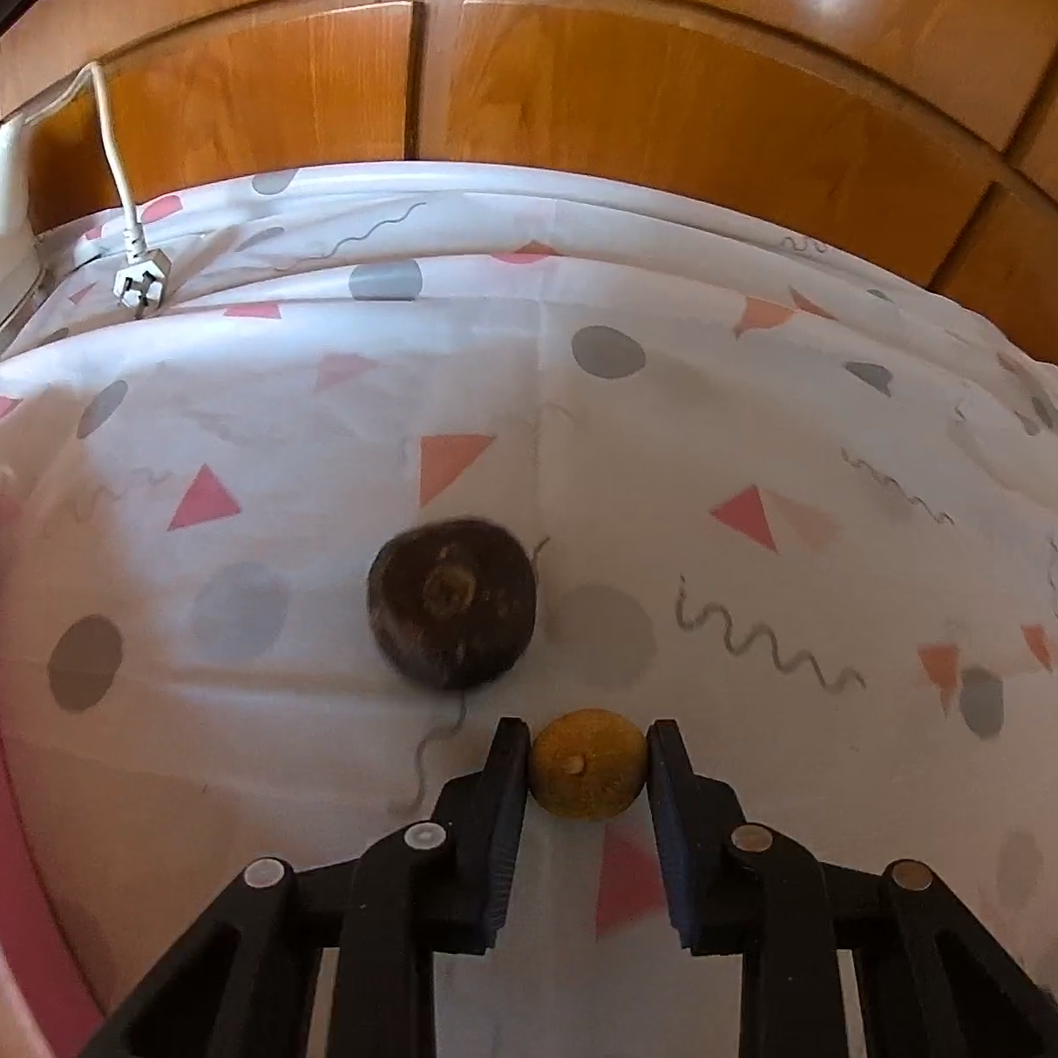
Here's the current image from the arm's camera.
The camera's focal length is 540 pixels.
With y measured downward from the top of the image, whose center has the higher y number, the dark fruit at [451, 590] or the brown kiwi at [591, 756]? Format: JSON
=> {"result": "the brown kiwi"}
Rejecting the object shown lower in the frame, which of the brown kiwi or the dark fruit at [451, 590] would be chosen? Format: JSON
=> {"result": "the dark fruit"}
